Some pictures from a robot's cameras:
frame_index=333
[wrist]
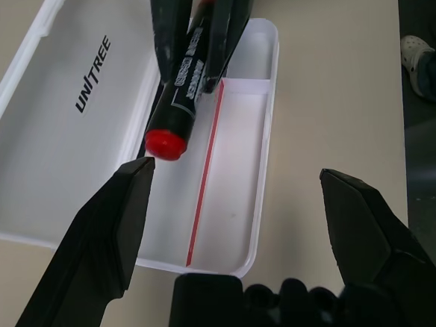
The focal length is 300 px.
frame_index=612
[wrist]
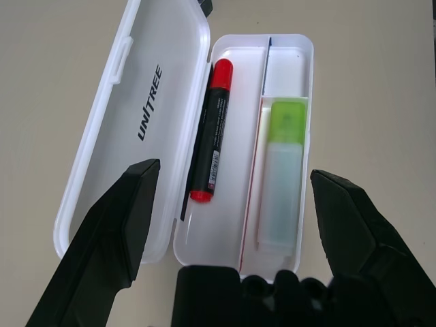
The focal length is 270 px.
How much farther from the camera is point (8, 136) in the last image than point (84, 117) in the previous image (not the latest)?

11.6 cm

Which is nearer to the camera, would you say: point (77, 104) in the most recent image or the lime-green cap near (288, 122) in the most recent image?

The lime-green cap near (288, 122) in the most recent image

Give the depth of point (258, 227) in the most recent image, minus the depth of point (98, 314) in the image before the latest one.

11.3 cm

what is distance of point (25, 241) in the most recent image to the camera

23.4 cm

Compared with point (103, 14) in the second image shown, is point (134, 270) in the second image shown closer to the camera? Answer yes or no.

Yes

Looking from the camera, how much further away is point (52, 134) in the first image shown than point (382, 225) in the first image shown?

6.4 cm

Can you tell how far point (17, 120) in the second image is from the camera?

28.6 cm

